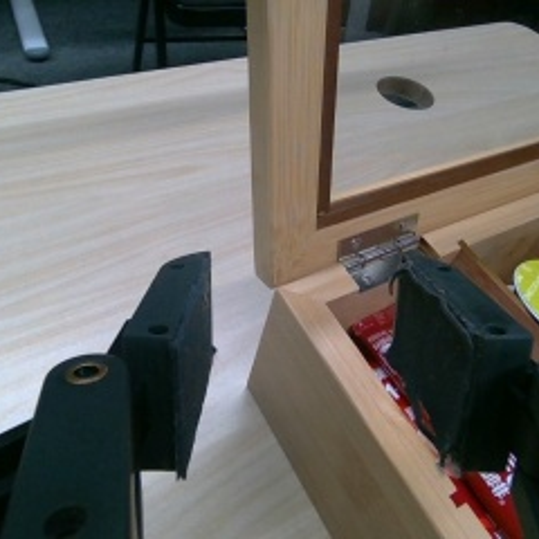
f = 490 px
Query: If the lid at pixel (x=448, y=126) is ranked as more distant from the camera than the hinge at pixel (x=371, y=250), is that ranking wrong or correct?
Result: Correct
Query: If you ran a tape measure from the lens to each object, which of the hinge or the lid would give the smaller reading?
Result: The hinge
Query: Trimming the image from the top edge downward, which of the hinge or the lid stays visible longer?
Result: The hinge
